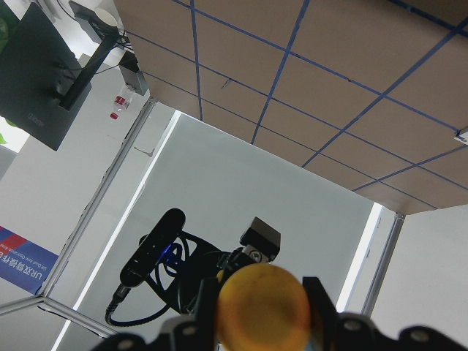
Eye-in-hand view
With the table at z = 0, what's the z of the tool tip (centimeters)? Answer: 48 cm
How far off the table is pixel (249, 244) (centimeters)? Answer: 45 cm
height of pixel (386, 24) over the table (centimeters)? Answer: 0 cm
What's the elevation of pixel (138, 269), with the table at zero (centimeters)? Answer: 52 cm
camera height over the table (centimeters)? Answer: 47 cm
